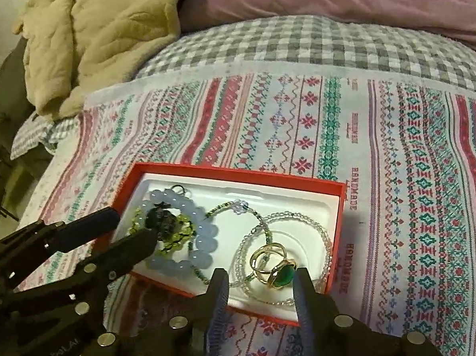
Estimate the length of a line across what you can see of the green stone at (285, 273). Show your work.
True size: about 1.6 cm
Endpoints: (279, 287), (291, 264)
Size in pixels = sqrt((291 - 279)^2 + (287 - 264)^2) = 26 px
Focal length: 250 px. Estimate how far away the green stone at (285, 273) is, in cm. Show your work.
Depth = focal length * true size / size in pixels = 250 * 1.6 / 26 = 15.4 cm
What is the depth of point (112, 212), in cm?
14.5
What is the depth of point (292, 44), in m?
0.303
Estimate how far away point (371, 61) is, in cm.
27.1
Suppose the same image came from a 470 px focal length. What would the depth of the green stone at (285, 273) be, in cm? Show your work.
Depth = focal length * true size / size in pixels = 470 * 1.6 / 26 = 28.9 cm
